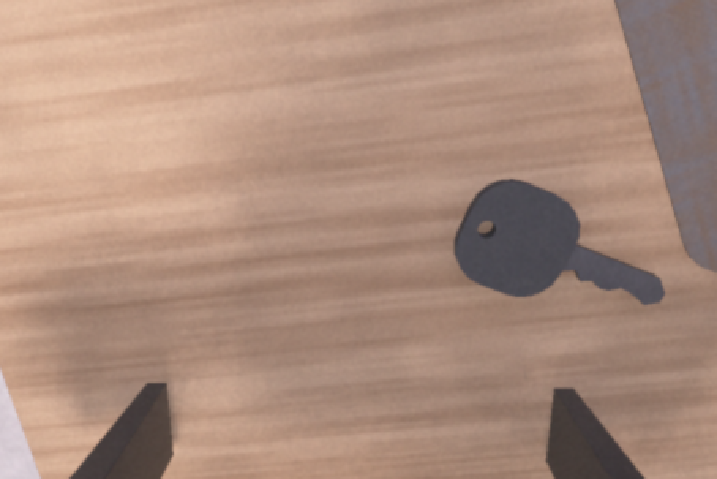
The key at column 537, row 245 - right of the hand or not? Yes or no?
yes

